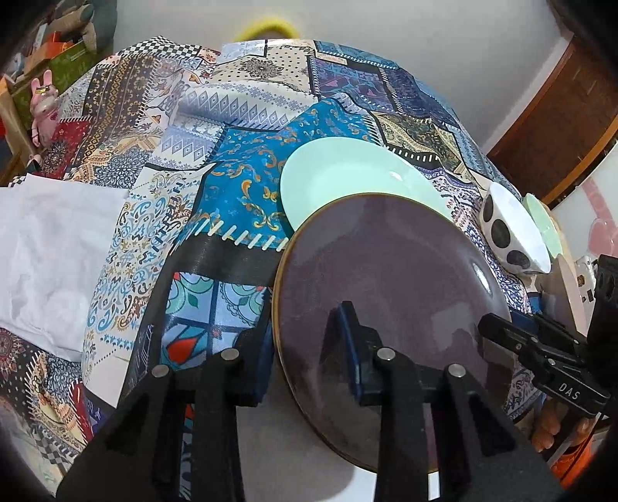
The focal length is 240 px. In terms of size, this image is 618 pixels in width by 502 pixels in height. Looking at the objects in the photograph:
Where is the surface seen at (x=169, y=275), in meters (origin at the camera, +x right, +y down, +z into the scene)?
(-0.088, 0.017, 0.130)

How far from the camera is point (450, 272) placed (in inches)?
6.47

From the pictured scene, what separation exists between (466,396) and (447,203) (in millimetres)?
236

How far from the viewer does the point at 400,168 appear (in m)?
0.248

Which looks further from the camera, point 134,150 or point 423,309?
point 134,150

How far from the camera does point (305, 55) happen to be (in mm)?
438

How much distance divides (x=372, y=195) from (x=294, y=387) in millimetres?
130

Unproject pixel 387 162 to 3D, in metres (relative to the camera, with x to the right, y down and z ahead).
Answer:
(0.088, -0.099, 0.247)

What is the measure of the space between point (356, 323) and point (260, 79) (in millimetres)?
445

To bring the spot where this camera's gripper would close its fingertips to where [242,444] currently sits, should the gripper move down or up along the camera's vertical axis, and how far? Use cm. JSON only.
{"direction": "down", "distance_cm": 7.4}

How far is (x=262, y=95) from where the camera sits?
0.318 metres

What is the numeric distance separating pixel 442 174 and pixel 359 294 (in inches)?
8.94

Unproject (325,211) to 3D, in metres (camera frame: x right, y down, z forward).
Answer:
(0.009, -0.023, 0.143)

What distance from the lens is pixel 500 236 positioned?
0.203 m

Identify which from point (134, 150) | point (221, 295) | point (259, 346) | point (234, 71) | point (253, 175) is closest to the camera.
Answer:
point (259, 346)

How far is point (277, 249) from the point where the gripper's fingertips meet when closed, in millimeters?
54

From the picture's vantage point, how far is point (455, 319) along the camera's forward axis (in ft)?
0.486

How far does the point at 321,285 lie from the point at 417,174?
7.92 inches

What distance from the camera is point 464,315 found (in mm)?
151

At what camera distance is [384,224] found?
16.0cm

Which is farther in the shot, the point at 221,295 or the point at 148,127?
the point at 148,127

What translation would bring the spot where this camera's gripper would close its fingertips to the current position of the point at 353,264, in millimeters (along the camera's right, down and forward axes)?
(27, -26, 12)

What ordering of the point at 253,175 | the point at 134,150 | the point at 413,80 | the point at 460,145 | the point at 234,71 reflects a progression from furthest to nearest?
the point at 413,80 → the point at 460,145 → the point at 234,71 → the point at 134,150 → the point at 253,175

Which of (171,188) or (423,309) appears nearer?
(423,309)

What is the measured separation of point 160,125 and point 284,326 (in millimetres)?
523

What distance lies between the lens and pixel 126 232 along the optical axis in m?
0.199

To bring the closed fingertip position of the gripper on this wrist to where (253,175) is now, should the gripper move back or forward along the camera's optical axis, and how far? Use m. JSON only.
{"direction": "forward", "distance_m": 0.049}
